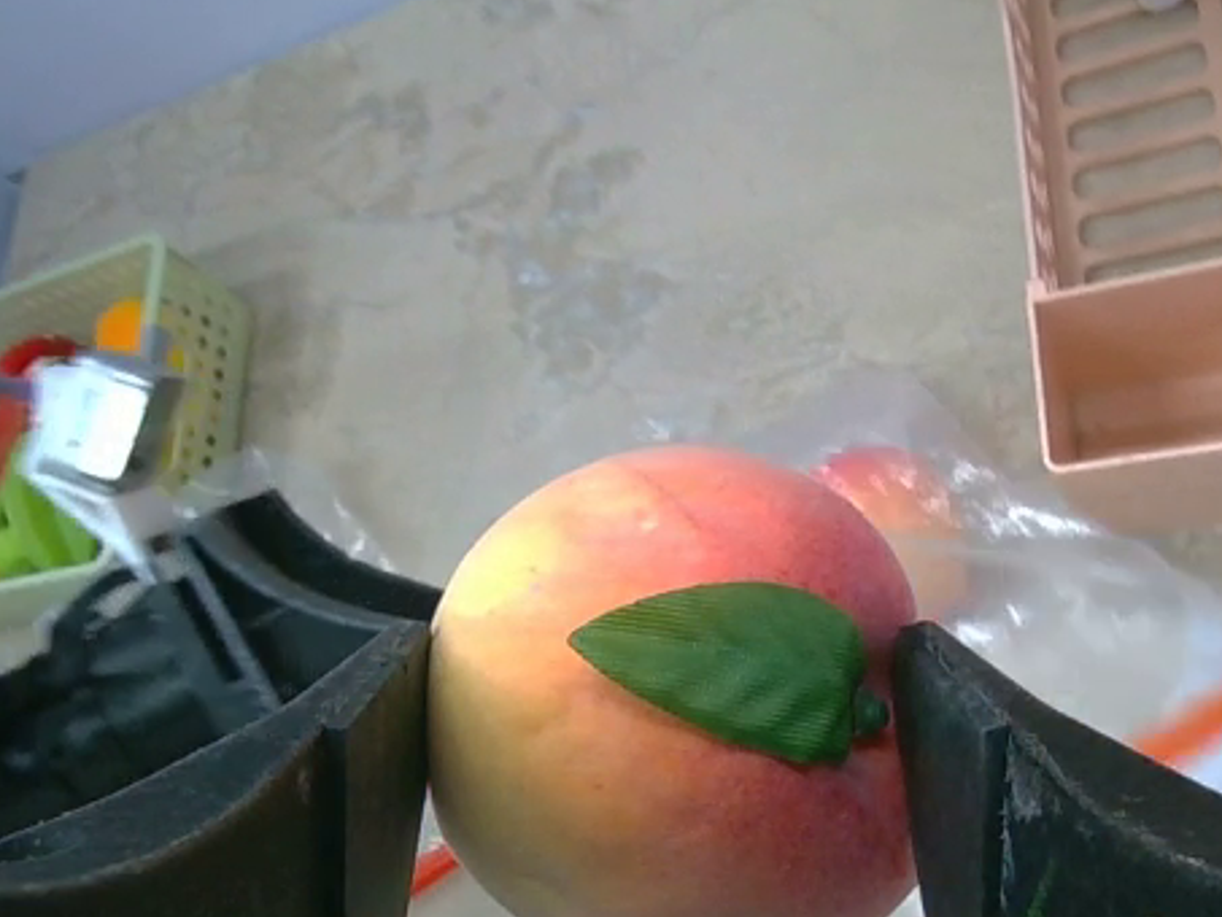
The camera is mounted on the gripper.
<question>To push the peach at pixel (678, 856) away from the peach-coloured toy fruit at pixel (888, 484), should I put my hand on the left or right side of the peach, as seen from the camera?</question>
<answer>right</answer>
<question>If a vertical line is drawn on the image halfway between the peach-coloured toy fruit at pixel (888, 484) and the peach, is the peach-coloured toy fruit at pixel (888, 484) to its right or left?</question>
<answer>right</answer>
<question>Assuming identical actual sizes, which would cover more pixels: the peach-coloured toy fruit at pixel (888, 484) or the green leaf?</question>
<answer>the green leaf</answer>
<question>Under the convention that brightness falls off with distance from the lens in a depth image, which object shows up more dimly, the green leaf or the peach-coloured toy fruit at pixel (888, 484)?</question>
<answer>the peach-coloured toy fruit</answer>
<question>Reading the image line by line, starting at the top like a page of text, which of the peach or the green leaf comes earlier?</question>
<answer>the green leaf</answer>
